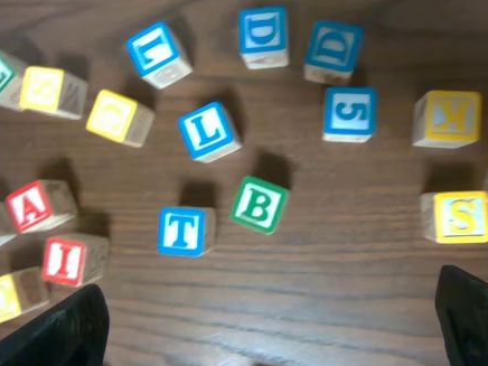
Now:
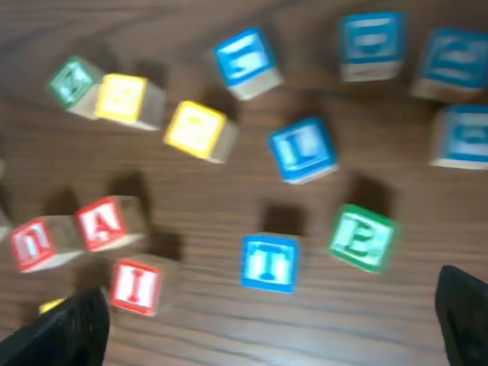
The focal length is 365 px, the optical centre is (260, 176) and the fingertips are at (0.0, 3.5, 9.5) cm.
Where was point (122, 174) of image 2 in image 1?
[50, 160]
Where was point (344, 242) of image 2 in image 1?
[243, 209]
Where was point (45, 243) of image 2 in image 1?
out of view
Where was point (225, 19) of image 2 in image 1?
[139, 13]
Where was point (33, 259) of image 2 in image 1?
out of view
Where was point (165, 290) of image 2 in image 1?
[93, 263]
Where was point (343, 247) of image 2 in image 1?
[244, 215]
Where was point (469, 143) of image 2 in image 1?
[343, 119]
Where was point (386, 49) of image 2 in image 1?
[273, 40]
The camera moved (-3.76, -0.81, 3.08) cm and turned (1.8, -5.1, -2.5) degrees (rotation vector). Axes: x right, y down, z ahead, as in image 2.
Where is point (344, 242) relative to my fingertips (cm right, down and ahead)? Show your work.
Same point in image 1: (243, 209)
Lens distortion: small
Without the rotation = (243, 209) rotated by (-1.8, 5.1, 2.5) degrees = (274, 221)
Parallax in x = 274 - 344 = -70 px
Pixels from centre = 274 - 260 = 14 px
Depth = (focal length * move right - pixels from centre * move ahead) / parallax = (365 * (-3.76) - 14 * 3.08) / (-70) = (-1372.4 - 43.12) / (-70) = -1415.52 / (-70) = 20.2 cm
Right of the camera = (x - centre x) * depth / focal length = (344 - 260) * 20.2 / 365 = 4.6 cm
Down from the camera = (y - centre y) * depth / focal length = (242 - 176) * 20.2 / 365 = 3.7 cm
From the fingertips = (right, down, depth) - fingertips = (4.6, 3.7, 20.2) - (0.0, 3.5, 9.5) = (4.6, 0.2, 10.7) cm
Between the fingers? no
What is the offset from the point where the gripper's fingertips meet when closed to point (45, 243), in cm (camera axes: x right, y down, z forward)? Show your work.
Same point in image 1: out of view, so can't triangulate
Estimated depth ~ 24.6 cm
Right of the camera ~ -14.7 cm
Down from the camera ~ 4.6 cm
From the fingertips = (right, down, depth) - fingertips = (-14.7, 4.6, 24.6) - (0.0, 3.5, 9.5) = (-14.7, 1.1, 15.1) cm
Between the fingers? no
